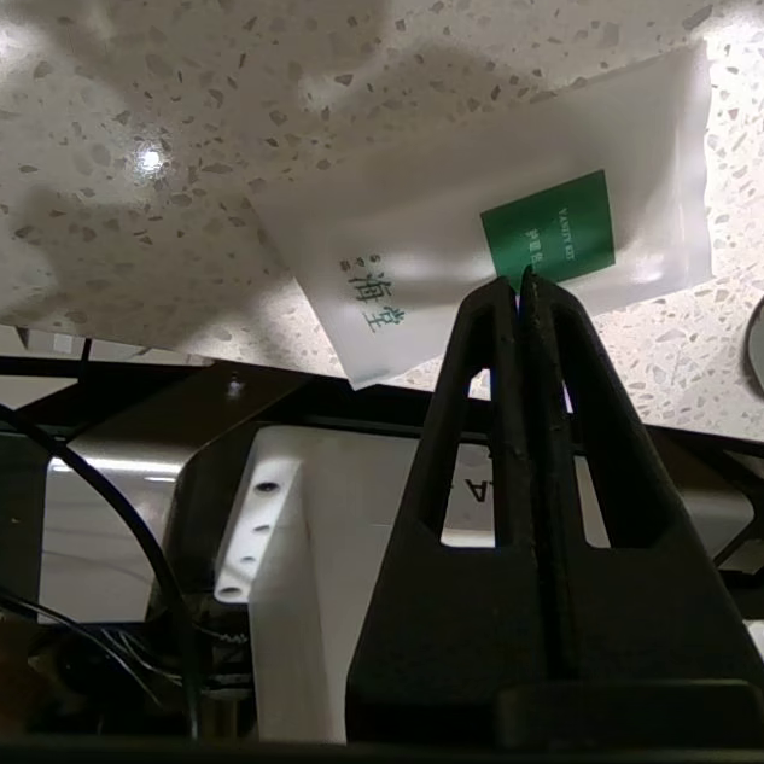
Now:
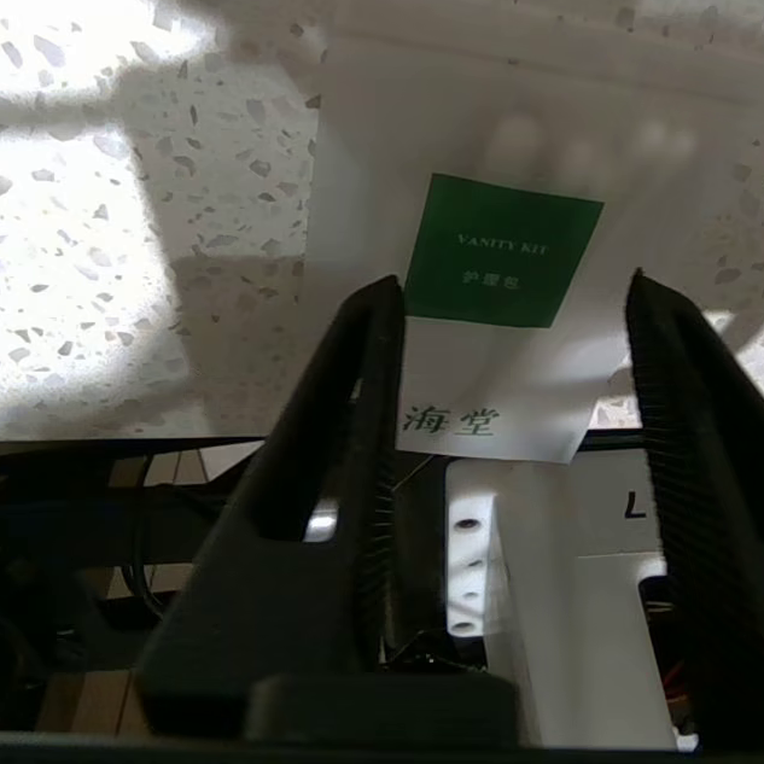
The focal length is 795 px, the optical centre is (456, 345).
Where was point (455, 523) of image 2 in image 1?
[255, 486]
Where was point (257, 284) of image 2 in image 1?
[231, 212]
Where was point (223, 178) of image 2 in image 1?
[243, 117]
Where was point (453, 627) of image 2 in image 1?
[220, 592]
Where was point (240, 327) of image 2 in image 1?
[199, 247]
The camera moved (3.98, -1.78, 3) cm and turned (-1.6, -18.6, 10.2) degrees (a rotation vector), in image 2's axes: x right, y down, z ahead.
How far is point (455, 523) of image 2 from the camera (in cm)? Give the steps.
Same point in image 1: (255, 486)
Lens distortion: small
Corrected for the turn = (255, 486) rotated by (1.6, 18.6, -10.2) degrees = (542, 470)
Shift in x = 542 - 455 = 87 px
Pixels from centre = 542 - 456 = 86 px
Depth = (focal length * move right - pixels from centre * move ahead) / shift = (795 * 3.98 - 86 * 3) / 87 = (3164.1 - 258) / 87 = 2906.1 / 87 = 33.4 cm
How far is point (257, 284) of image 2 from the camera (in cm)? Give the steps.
Same point in image 1: (231, 212)
Lens distortion: small
Corrected for the turn = (231, 212) rotated by (1.6, 18.6, -10.2) degrees = (472, 213)
Shift in x = 472 - 257 = 215 px
Pixels from centre = 472 - 456 = 16 px
Depth = (focal length * move right - pixels from centre * move ahead) / shift = (795 * 3.98 - 16 * 3) / 215 = (3164.1 - 48) / 215 = 3116.1 / 215 = 14.5 cm
